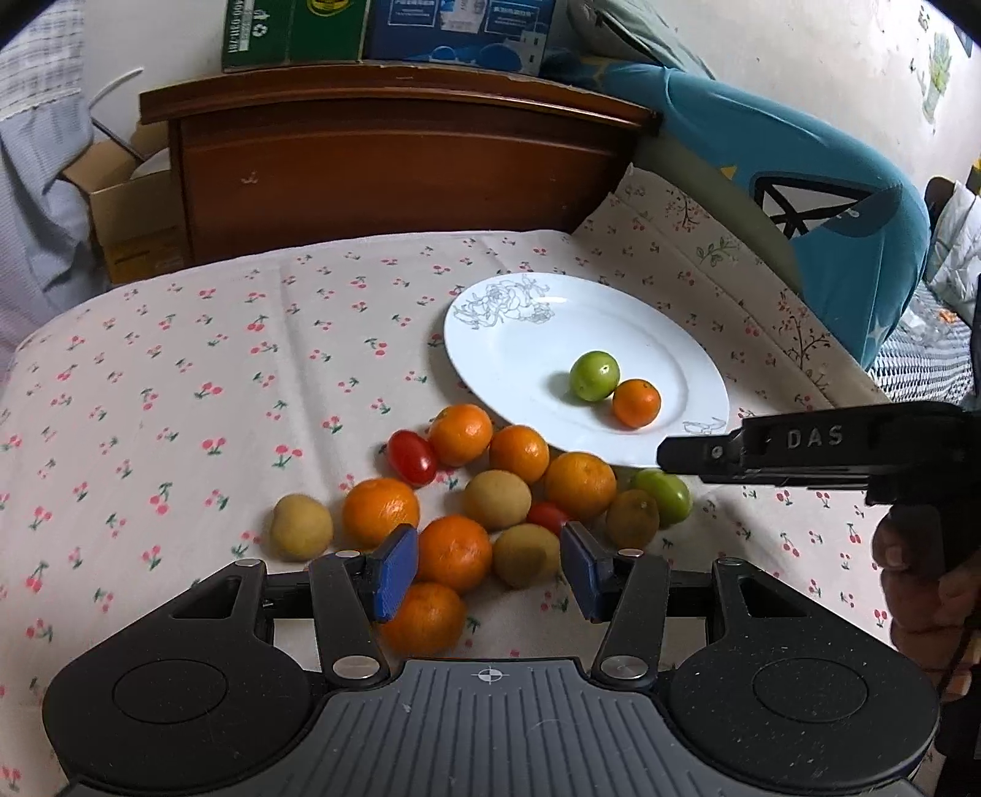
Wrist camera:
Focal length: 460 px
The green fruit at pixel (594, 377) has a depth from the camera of 27 centimeters.
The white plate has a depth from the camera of 32 centimeters.
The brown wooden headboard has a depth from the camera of 31 centimeters.
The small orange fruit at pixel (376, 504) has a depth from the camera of 18 centimeters.
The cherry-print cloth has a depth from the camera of 22 centimeters.
